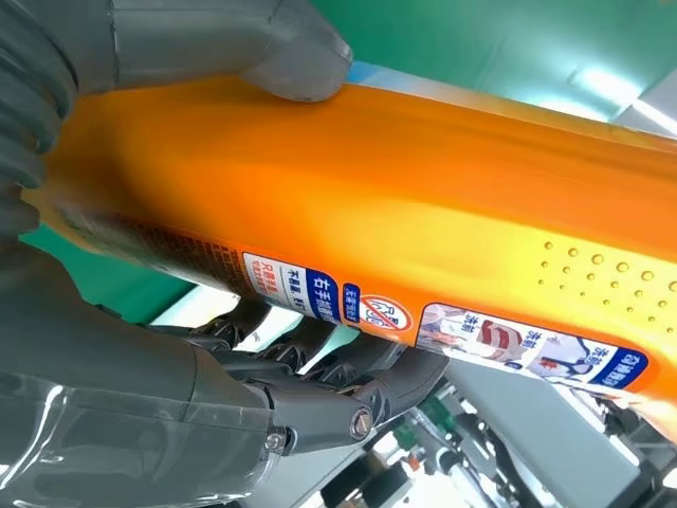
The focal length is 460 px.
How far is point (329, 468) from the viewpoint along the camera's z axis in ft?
6.930

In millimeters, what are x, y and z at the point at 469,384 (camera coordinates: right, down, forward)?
(397, 397, 1371)

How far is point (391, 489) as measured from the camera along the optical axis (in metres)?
2.144

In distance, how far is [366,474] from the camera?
84.22 inches

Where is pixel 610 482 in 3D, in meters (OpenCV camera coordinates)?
(0.727, 0.609, 1.184)

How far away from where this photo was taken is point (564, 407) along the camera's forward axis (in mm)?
1288

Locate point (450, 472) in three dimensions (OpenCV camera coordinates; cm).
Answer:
(37.8, 74.1, 152.2)

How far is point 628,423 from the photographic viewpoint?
1437 millimetres

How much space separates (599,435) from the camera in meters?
1.236

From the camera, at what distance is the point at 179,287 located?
346 mm

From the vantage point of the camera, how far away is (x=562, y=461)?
4.037 ft

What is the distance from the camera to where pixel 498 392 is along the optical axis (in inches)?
52.92
